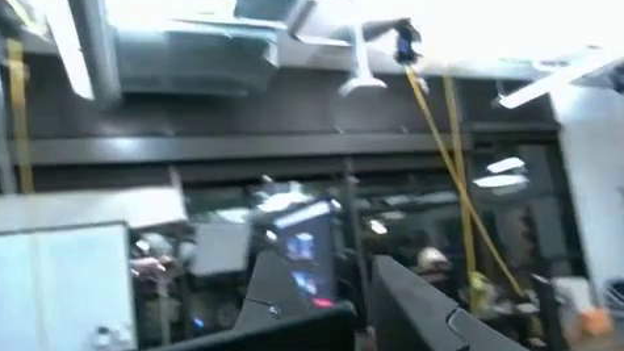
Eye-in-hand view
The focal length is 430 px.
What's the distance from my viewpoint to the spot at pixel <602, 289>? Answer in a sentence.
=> It's roughly 417 cm from the lens.
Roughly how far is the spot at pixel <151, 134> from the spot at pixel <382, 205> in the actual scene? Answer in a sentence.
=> My estimate is 224 cm.
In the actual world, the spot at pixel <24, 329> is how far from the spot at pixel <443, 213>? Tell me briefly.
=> 364 cm or so.
